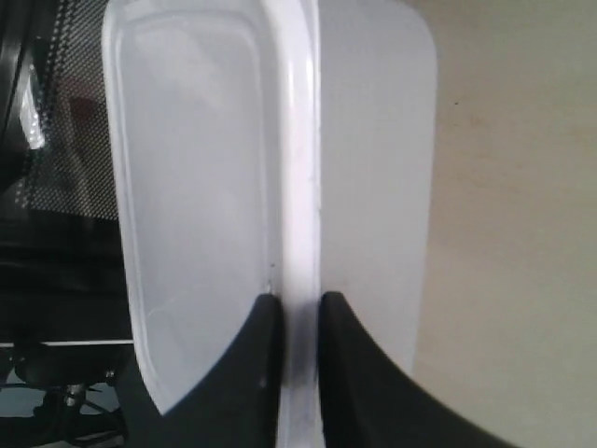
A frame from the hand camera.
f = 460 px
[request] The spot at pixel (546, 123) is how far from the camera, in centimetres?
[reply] 24.2 centimetres.
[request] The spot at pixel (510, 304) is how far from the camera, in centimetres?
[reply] 23.8 centimetres.
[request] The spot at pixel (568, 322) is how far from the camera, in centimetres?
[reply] 21.6 centimetres.
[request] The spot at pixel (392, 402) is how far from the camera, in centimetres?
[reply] 7.0 centimetres.
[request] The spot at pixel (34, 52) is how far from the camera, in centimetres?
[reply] 30.0 centimetres.
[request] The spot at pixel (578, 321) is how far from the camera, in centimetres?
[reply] 21.3 centimetres.
